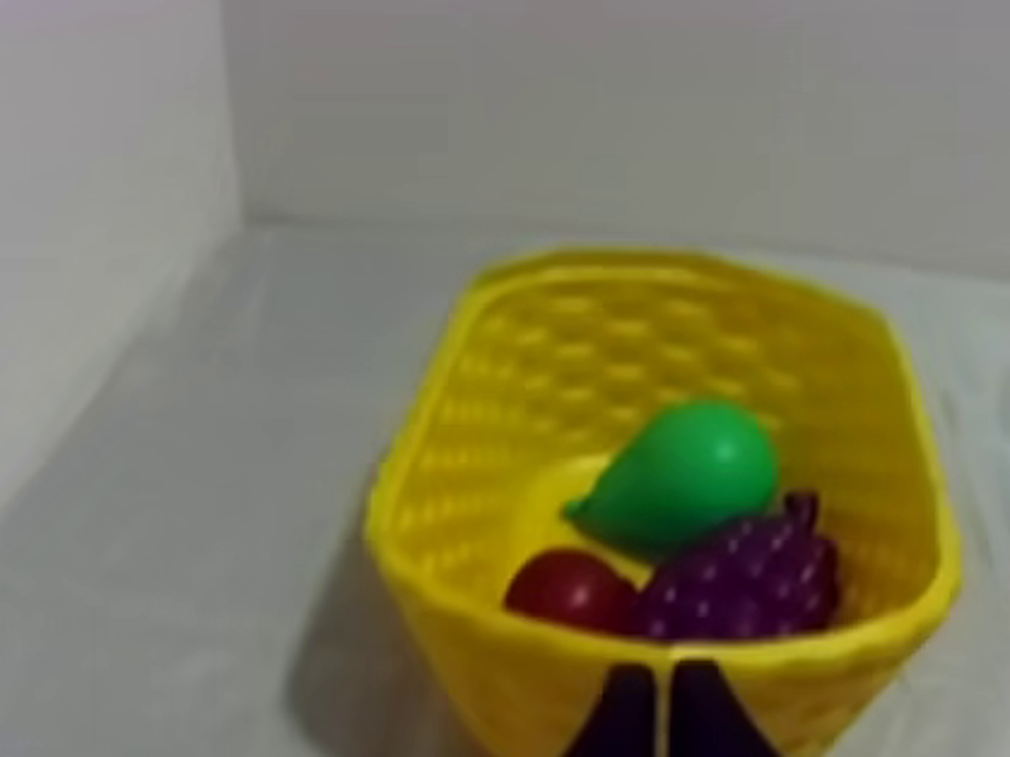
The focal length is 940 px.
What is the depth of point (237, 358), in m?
0.55
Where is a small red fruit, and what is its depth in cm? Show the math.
Location: (567, 589)
Endpoints: (513, 576), (636, 600)
Size in pixels = sqrt((636 - 513)^2 + (600 - 576)^2) = 125 px
Actual size ≈ 4.7 cm
Depth = focal length * actual size / size in pixels = 940 * 4.7 / 125 = 35.3 cm
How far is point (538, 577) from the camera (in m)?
0.34
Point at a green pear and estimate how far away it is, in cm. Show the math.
Location: (680, 476)
Endpoints: (577, 525), (771, 433)
Size in pixels = sqrt((771 - 577)^2 + (525 - 433)^2) = 215 px
Actual size ≈ 9.6 cm
Depth = focal length * actual size / size in pixels = 940 * 9.6 / 215 = 42.0 cm
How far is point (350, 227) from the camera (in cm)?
69.5
